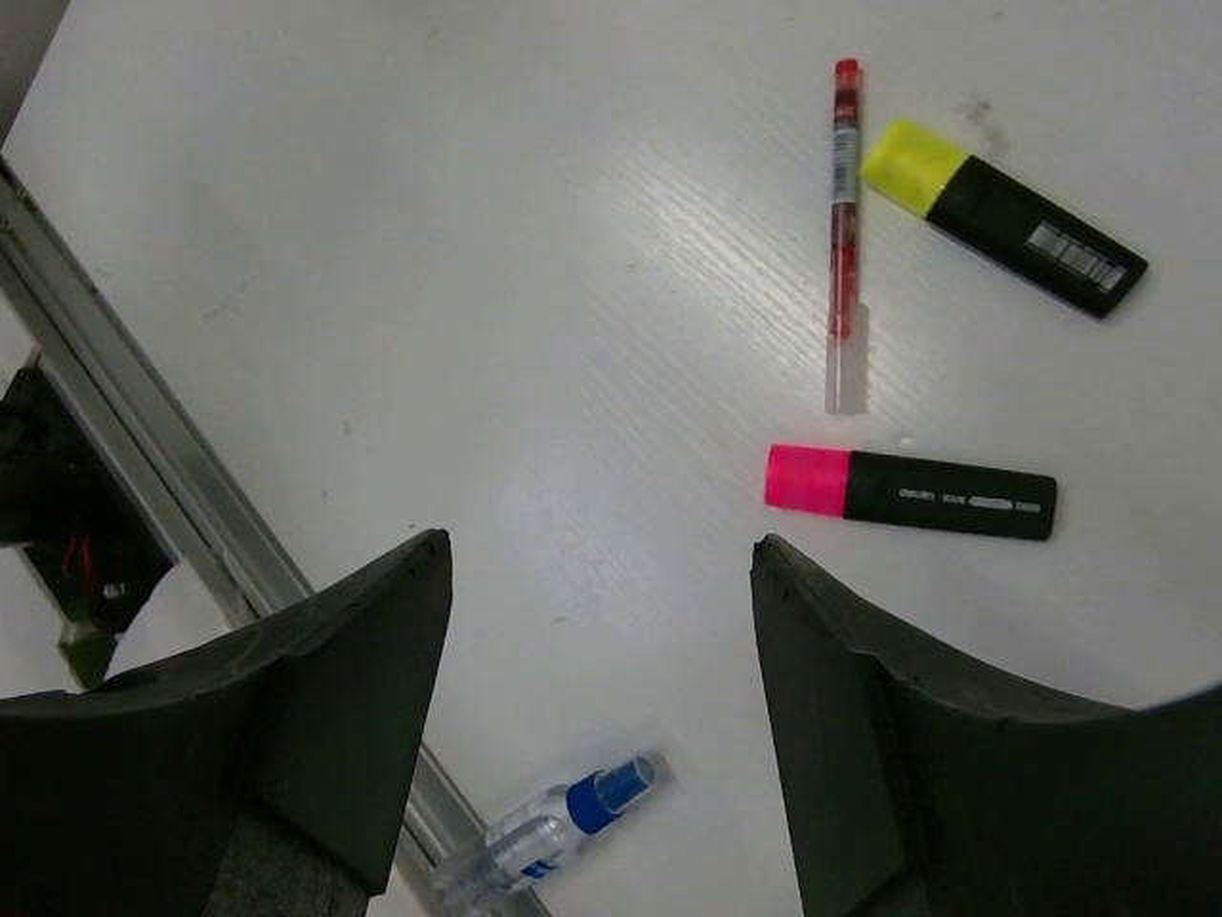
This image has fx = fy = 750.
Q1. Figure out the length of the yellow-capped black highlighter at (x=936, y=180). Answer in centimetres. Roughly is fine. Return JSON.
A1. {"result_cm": 10}

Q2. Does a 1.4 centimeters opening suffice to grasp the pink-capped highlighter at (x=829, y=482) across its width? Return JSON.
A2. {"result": false}

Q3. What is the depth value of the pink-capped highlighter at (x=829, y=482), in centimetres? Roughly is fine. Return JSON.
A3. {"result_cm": 29}

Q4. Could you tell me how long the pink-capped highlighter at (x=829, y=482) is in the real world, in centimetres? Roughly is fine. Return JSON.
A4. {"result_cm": 10}

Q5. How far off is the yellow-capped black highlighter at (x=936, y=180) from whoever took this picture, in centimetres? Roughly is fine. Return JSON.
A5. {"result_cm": 28}

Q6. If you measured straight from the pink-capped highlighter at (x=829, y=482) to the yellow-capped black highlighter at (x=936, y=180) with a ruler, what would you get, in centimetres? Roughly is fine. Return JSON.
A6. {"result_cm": 12}

